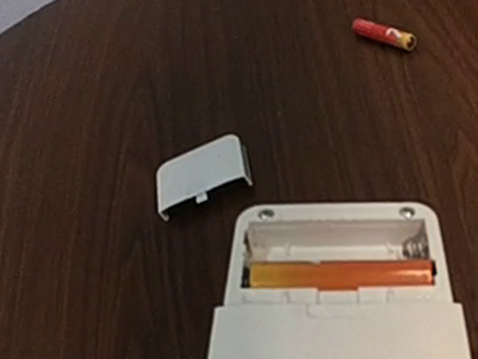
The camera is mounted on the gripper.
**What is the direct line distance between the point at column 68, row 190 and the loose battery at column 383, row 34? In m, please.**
0.231 m

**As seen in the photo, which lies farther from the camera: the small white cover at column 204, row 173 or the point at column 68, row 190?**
the point at column 68, row 190

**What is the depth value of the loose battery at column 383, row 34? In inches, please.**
12.5 in

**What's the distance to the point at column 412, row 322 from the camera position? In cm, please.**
10.4 cm

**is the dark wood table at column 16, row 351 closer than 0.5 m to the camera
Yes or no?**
yes

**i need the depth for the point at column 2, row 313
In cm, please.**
33.3 cm

